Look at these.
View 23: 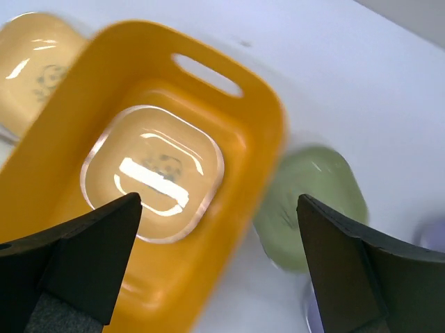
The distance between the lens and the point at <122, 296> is 0.327 metres.
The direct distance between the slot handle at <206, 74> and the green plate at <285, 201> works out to 0.190 metres.
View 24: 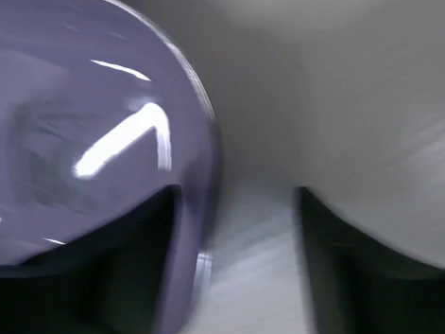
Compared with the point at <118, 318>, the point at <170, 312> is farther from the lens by 0.099 metres.
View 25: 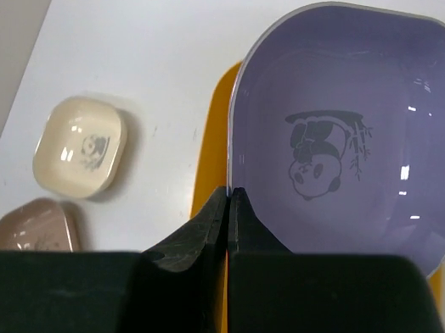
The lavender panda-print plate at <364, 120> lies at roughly 0.169 metres from the camera.
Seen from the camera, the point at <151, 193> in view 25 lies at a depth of 0.470 metres.
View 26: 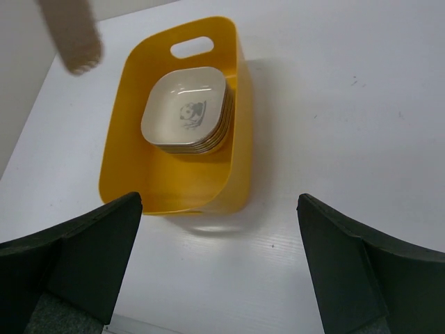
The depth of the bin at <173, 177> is 0.482 metres.
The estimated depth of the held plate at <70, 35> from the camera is 0.233 metres.
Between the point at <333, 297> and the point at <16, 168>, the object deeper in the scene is the point at <16, 168>.
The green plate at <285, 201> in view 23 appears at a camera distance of 0.362 metres.
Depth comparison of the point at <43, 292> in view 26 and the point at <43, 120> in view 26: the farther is the point at <43, 120> in view 26.
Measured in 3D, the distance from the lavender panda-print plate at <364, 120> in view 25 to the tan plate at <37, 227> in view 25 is 0.517 metres.
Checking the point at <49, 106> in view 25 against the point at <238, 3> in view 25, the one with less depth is the point at <238, 3> in view 25.
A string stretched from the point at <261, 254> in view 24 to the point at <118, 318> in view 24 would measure 0.085 metres.
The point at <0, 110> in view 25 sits 0.589 metres from the camera.
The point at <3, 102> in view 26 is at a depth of 0.679 metres.
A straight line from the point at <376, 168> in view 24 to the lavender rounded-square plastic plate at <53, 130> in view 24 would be 0.132 metres long.
